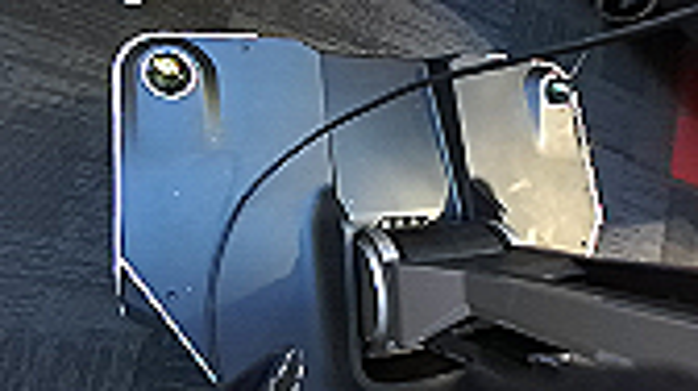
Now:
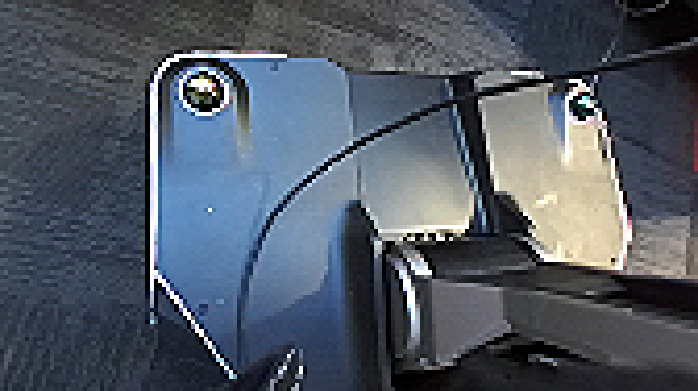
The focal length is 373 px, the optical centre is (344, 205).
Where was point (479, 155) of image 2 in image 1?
[454, 139]
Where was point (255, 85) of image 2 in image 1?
[222, 65]
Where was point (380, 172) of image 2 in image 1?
[353, 156]
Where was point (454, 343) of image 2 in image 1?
[420, 326]
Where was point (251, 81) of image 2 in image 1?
[218, 60]
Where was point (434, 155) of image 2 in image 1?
[409, 140]
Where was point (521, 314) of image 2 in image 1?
[480, 297]
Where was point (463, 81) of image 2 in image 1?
[438, 64]
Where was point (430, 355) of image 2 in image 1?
[397, 339]
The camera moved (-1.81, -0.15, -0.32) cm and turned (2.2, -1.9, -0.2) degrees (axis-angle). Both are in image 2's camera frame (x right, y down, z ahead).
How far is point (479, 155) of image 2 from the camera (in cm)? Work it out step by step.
In image 1: (454, 139)
Lens distortion: small
Without the rotation = (454, 139) rotated by (-2.2, 1.9, 0.2) degrees = (467, 153)
Disparity in x = 467 - 479 = -12 px
Pixels from centre = 467 - 344 = 123 px
Depth = (focal length · move right - pixels from centre · move ahead) / disparity = (373 · (-1.81) - 123 · (-0.32)) / (-12) = (-675.13 - (-39.36)) / (-12) = -635.77 / (-12) = 53.0 cm
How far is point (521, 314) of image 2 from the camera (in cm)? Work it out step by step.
In image 1: (480, 297)
Lens distortion: small
Without the rotation = (480, 297) rotated by (-2.2, 1.9, 0.2) degrees = (495, 314)
Disparity in x = 495 - 521 = -26 px
Pixels from centre = 495 - 344 = 151 px
Depth = (focal length · move right - pixels from centre · move ahead) / disparity = (373 · (-1.81) - 151 · (-0.32)) / (-26) = (-675.13 - (-48.32)) / (-26) = -626.81 / (-26) = 24.1 cm
